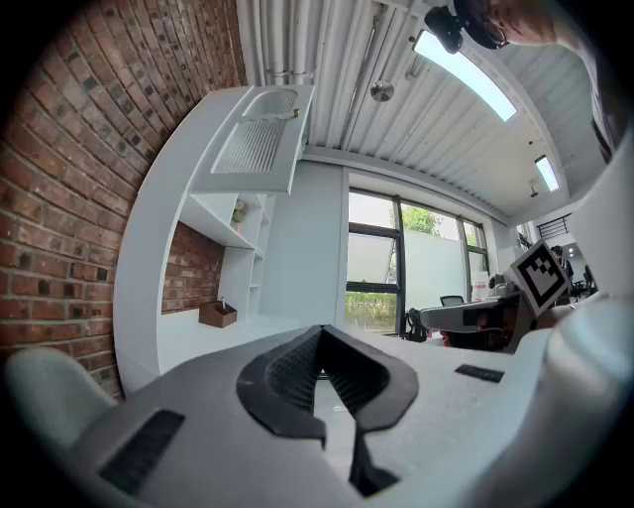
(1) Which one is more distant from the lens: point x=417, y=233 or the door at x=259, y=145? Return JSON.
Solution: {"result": "point x=417, y=233"}
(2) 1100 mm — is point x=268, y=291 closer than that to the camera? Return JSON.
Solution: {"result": false}
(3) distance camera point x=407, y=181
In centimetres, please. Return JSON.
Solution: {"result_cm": 208.5}
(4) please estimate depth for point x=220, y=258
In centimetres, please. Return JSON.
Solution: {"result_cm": 106.5}
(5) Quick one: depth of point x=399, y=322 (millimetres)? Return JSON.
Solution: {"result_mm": 1939}
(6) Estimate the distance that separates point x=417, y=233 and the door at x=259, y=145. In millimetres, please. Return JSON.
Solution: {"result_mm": 2762}
